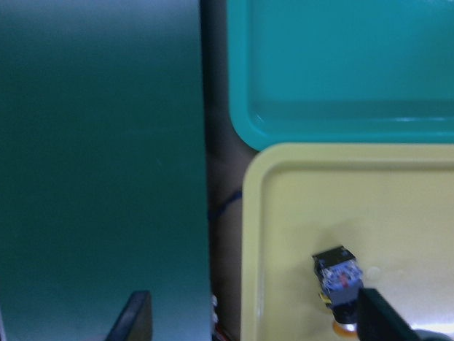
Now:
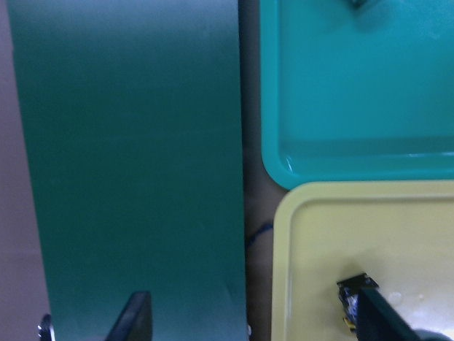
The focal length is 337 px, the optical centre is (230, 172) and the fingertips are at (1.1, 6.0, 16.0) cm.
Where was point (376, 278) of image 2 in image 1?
[354, 251]
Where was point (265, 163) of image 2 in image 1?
[234, 122]
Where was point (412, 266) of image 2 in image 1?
[392, 239]
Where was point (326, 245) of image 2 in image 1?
[300, 215]
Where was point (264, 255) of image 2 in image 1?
[234, 226]
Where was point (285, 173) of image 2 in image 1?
[255, 133]
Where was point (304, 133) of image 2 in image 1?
[277, 92]
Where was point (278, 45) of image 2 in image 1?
out of view
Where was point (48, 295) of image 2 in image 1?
out of view
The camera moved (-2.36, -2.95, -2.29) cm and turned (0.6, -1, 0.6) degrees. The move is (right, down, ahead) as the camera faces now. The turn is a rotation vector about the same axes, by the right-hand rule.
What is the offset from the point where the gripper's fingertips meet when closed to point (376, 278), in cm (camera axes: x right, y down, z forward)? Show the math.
Same point in image 1: (354, 251)
Lens distortion: small
Corrected for the turn = (354, 251) rotated by (-0.6, 1, -0.6) degrees = (362, 254)
Shift in y = 254 - 278 = -24 px
Pixels from centre = 254 - 172 = 82 px
Depth = (focal length * move down - pixels from centre * move ahead) / shift = (337 * (-2.95) - 82 * (-2.29)) / (-24) = (-994.15 - (-187.78)) / (-24) = -806.37 / (-24) = 33.6 cm
Right of the camera = (x - centre x) * depth / focal length = (376 - 230) * 33.6 / 337 = 14.6 cm
Down from the camera = (y - centre y) * depth / focal length = (278 - 172) * 33.6 / 337 = 10.6 cm
From the fingertips = (right, down, depth) - fingertips = (14.6, 10.6, 33.6) - (1.1, 6.0, 16.0) = (13.5, 4.6, 17.6) cm
Would closing now pinch that exact spot? no
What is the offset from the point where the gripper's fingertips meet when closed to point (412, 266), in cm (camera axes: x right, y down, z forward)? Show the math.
Same point in image 1: (392, 239)
Lens distortion: small
Corrected for the turn = (392, 239) rotated by (-0.6, 1, -0.6) degrees = (400, 242)
Shift in y = 242 - 266 = -24 px
Pixels from centre = 242 - 172 = 70 px
Depth = (focal length * move down - pixels from centre * move ahead) / shift = (337 * (-2.95) - 70 * (-2.29)) / (-24) = (-994.15 - (-160.3)) / (-24) = -833.85 / (-24) = 34.7 cm
Right of the camera: about 18.8 cm
Down from the camera: about 9.6 cm
From the fingertips = (right, down, depth) - fingertips = (18.8, 9.6, 34.7) - (1.1, 6.0, 16.0) = (17.7, 3.6, 18.7) cm
Would closing now pinch that exact spot? no
